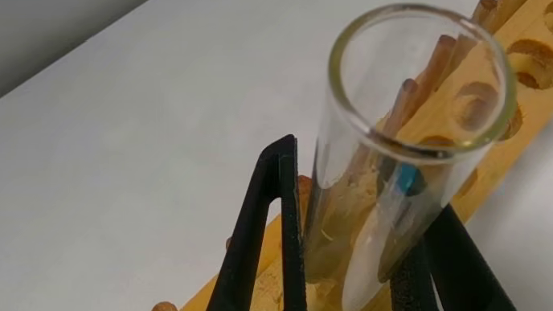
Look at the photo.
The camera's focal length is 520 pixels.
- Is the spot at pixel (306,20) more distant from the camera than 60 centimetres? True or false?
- False
